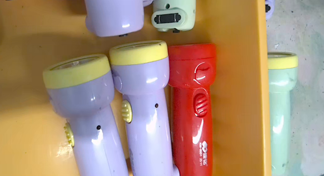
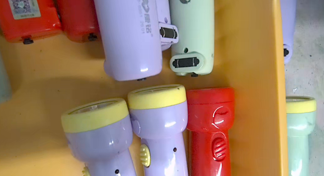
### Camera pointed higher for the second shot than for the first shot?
yes

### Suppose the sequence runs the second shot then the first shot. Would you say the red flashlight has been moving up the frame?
yes

